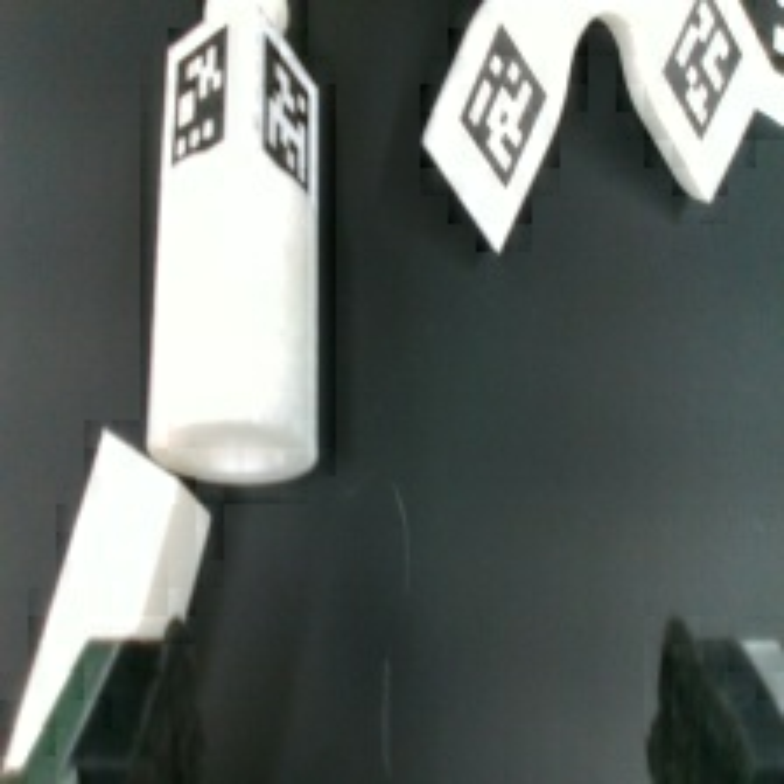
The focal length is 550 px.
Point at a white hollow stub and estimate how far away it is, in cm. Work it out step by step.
Pixel: (236, 316)
Edge pixels: (159, 243), (316, 243)
Size in pixels = 316 - 159 = 157 px
True size ≈ 4.0 cm
Distance from the camera = focal length · true size / size in pixels = 550 · 4.0 / 157 = 14.0 cm
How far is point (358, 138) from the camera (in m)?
0.18
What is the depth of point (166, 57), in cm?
18.7
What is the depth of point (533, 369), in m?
0.18
